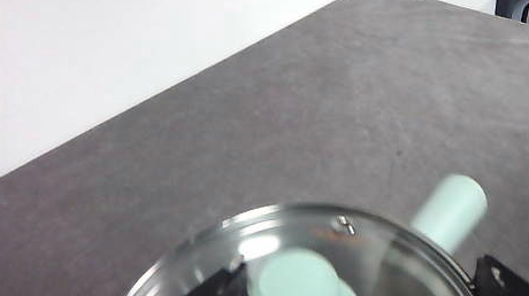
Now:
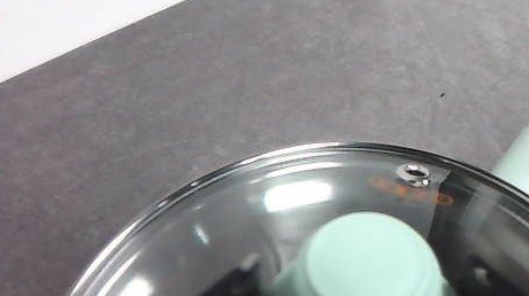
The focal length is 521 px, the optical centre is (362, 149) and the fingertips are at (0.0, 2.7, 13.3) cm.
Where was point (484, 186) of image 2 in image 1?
[394, 230]
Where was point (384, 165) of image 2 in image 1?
[328, 219]
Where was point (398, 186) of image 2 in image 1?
[333, 235]
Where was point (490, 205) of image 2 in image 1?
[399, 243]
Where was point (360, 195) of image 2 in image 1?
[311, 242]
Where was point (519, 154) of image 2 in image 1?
[432, 204]
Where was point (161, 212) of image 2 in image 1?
[172, 262]
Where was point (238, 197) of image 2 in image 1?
[223, 249]
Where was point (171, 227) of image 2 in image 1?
[178, 270]
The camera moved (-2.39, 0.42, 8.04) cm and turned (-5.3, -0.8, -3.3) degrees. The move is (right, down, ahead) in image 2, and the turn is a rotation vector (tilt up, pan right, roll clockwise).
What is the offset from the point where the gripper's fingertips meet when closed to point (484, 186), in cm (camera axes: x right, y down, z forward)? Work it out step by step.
In image 1: (394, 230)
Lens distortion: small
With the camera's turn undone = (394, 230) rotated by (5.3, 0.8, 3.3) degrees = (398, 183)
Parallax in x = 398 - 484 = -86 px
Pixels from centre = 398 - 362 = 36 px
Depth = (focal length * move right - pixels from centre * move ahead) / parallax = (521 * (-2.39) - 36 * 8.04) / (-86) = (-1245.19 - 289.44) / (-86) = -1534.63 / (-86) = 17.8 cm
Right of the camera = (x - centre x) * depth / focal length = (484 - 362) * 17.8 / 521 = 4.2 cm
Down from the camera = (y - centre y) * depth / focal length = (186 - 149) * 17.8 / 521 = 1.3 cm
From the fingertips = (right, down, depth) - fingertips = (4.2, 1.3, 17.8) - (0.0, 2.7, 13.3) = (4.2, -1.4, 4.5) cm
If I closed now, would that point be between the fingertips? no
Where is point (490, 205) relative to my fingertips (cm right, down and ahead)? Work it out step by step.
In image 1: (399, 243)
Lens distortion: small
With the camera's turn undone = (399, 243) rotated by (5.3, 0.8, 3.3) degrees = (402, 196)
Parallax in x = 402 - 490 = -88 px
Pixels from centre = 402 - 362 = 40 px
Depth = (focal length * move right - pixels from centre * move ahead) / parallax = (521 * (-2.39) - 40 * 8.04) / (-88) = (-1245.19 - 321.6) / (-88) = -1566.79 / (-88) = 17.8 cm
Right of the camera = (x - centre x) * depth / focal length = (490 - 362) * 17.8 / 521 = 4.4 cm
Down from the camera = (y - centre y) * depth / focal length = (205 - 149) * 17.8 / 521 = 1.9 cm
From the fingertips = (right, down, depth) - fingertips = (4.4, 1.9, 17.8) - (0.0, 2.7, 13.3) = (4.4, -0.8, 4.5) cm
If I closed now, would that point be between the fingertips? no
